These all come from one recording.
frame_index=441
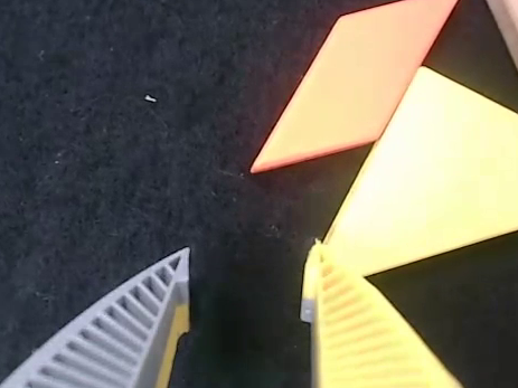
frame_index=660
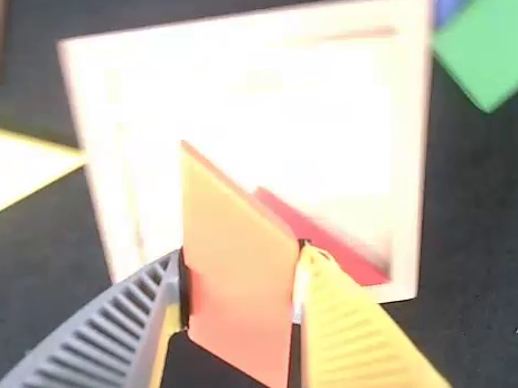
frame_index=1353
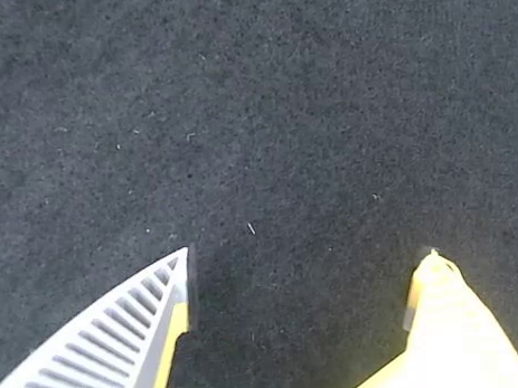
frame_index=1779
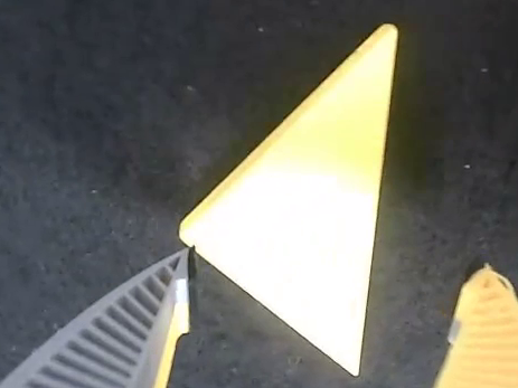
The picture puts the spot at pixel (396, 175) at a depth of 129 mm.
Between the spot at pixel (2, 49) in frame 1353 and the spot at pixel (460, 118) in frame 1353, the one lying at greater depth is the spot at pixel (460, 118) in frame 1353.
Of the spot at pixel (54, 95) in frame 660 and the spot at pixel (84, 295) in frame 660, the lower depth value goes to the spot at pixel (54, 95) in frame 660.
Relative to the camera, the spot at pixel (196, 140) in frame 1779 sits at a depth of 120 mm.
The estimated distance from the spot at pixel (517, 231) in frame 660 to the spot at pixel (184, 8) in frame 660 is 150 mm.
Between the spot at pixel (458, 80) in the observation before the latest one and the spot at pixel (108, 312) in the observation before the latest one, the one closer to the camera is the spot at pixel (108, 312) in the observation before the latest one.
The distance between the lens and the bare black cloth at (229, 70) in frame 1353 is 161 mm.
